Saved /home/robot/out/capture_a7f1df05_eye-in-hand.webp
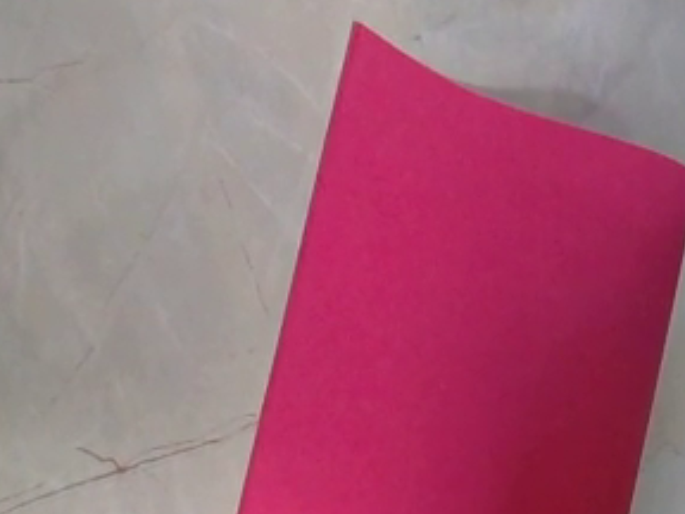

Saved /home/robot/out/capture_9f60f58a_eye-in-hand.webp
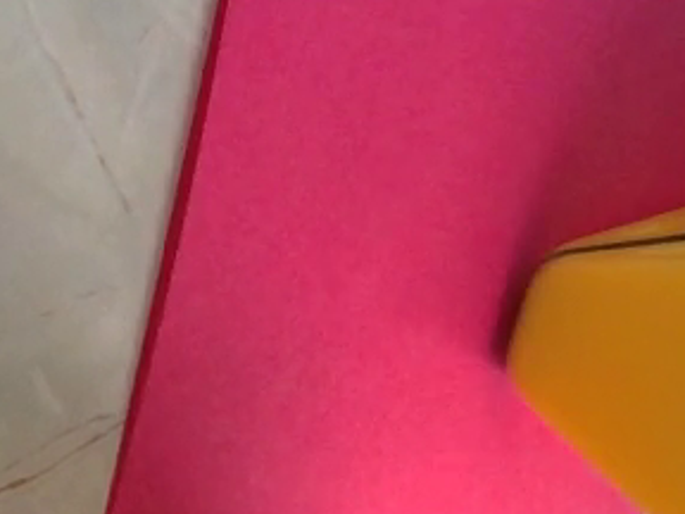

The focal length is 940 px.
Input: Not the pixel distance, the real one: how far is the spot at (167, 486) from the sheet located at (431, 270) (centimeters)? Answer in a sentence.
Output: The spot at (167, 486) and the sheet located at (431, 270) sit about 3 cm from each other.
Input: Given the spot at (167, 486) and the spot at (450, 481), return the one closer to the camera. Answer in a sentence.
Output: Weighing the spot at (167, 486) against the spot at (450, 481) for camera distance, the nearer is the spot at (167, 486).
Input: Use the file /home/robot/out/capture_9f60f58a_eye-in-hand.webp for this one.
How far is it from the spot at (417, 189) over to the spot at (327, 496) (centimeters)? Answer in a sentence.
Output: The spot at (327, 496) lies at a distance from the spot at (417, 189) of about 3 cm.
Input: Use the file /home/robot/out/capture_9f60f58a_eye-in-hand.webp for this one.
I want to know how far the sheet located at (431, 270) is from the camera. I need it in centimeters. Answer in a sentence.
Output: The sheet located at (431, 270) lies at roughly 9 cm from the camera.
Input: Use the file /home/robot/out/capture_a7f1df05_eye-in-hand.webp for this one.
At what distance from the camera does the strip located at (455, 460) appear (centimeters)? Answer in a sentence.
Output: The strip located at (455, 460) is at a depth of 18 cm.
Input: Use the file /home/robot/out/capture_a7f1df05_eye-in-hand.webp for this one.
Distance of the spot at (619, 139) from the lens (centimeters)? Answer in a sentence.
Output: The picture puts the spot at (619, 139) at a depth of 22 cm.
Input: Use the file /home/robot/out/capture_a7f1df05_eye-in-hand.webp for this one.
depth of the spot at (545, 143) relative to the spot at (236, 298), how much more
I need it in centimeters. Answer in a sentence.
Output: The distance from the camera to the spot at (545, 143) minus the distance to the spot at (236, 298) comes out to 6 cm.
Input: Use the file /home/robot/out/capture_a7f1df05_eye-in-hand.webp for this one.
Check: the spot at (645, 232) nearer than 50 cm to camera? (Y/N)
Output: Y.
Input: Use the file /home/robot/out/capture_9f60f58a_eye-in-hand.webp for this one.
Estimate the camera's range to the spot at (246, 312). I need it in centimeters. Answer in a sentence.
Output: From the lens, the spot at (246, 312) is about 8 cm away.
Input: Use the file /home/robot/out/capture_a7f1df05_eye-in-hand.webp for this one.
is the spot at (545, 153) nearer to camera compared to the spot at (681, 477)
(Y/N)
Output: Y.
